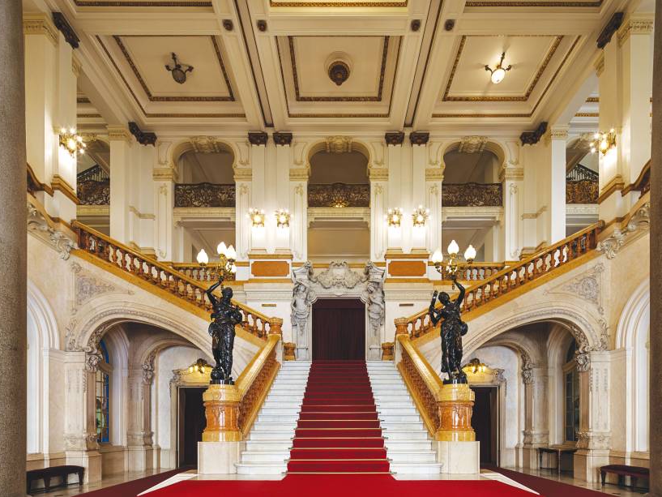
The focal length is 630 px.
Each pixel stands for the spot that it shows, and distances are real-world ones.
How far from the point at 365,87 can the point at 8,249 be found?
13238 mm

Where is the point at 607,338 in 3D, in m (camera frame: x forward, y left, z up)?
(11.16, -4.89, -1.59)

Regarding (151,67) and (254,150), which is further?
(254,150)

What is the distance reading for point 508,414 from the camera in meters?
15.2

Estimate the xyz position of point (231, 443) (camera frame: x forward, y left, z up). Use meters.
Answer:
(7.93, 1.24, -2.44)

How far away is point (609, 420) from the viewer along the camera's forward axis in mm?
11061

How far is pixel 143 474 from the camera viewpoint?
44.1ft

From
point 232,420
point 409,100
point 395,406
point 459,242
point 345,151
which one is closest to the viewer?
point 232,420

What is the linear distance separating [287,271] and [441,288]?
3.72 meters

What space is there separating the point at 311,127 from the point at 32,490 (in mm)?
9894

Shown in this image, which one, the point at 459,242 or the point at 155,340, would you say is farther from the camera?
the point at 459,242

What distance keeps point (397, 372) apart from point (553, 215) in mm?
5532

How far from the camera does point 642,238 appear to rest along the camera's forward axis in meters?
10.0

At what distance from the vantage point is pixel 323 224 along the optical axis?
17.7 metres

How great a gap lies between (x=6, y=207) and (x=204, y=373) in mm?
13485

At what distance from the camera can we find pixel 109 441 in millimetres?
14003

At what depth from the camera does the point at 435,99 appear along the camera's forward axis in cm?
1418

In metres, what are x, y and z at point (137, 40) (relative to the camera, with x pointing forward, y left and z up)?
(12.40, 3.77, 4.04)

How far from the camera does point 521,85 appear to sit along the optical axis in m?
14.3

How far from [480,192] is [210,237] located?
870cm

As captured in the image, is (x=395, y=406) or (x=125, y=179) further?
(x=125, y=179)

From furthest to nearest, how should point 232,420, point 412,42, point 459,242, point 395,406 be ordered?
point 459,242 > point 412,42 > point 395,406 > point 232,420

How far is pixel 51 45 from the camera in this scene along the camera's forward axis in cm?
1092
